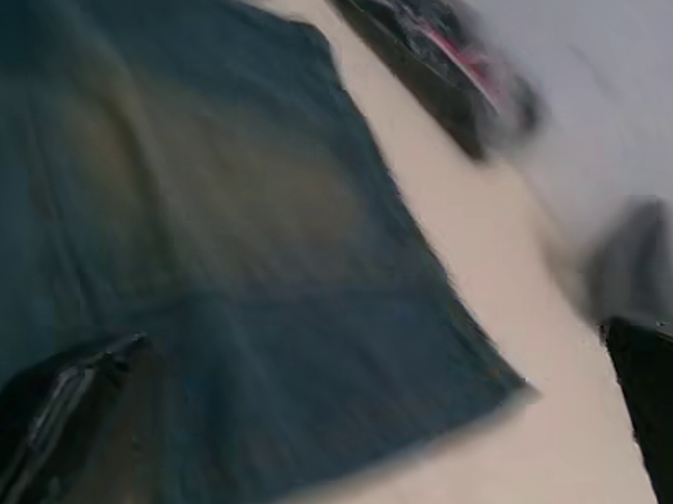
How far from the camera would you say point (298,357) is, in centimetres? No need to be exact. About 24 centimetres from the camera.
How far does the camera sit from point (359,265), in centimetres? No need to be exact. Roughly 33 centimetres.
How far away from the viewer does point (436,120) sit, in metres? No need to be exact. That's 0.55 metres.
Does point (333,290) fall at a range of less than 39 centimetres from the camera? Yes
